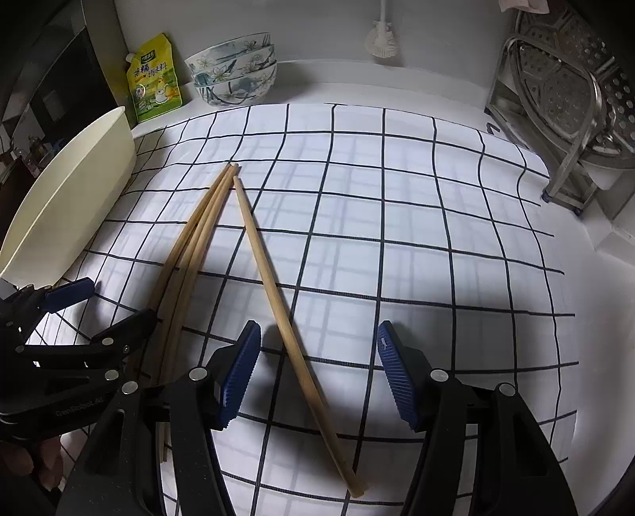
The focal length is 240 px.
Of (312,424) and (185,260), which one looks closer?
(312,424)

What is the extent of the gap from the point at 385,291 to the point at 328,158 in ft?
0.422

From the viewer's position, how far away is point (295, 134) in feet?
0.683

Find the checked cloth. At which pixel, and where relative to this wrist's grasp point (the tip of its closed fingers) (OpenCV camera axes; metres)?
[397,222], offset (0.053, -0.070, 0.030)

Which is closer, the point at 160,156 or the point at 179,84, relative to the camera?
the point at 160,156

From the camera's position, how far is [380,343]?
11.5cm

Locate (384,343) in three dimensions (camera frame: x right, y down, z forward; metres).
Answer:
(0.031, 0.034, 0.107)

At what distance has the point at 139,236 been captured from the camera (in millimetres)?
170

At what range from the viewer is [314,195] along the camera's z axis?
17.5 cm

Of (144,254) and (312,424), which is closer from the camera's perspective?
(312,424)

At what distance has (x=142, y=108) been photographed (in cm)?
30.9

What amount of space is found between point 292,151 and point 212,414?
20.9 centimetres

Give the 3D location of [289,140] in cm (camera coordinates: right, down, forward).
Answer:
(-2.8, -12.4, 20.9)

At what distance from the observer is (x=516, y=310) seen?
0.395 ft

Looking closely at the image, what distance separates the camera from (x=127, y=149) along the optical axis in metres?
0.191

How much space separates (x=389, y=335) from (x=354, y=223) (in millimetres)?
83

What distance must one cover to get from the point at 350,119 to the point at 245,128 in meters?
0.109

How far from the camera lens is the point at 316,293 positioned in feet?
0.455
